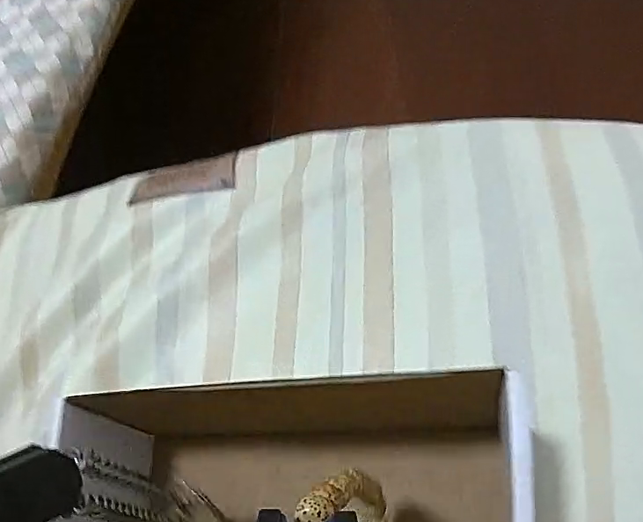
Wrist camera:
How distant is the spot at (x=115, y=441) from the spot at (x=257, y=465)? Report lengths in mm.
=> roughly 67 mm
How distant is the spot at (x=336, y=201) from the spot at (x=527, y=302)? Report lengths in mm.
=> roughly 114 mm
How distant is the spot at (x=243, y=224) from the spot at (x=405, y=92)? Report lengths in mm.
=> roughly 752 mm
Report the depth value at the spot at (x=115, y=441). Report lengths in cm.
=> roughly 22.6 cm
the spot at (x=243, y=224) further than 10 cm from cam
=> yes
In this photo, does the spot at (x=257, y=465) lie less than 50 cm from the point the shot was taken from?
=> yes
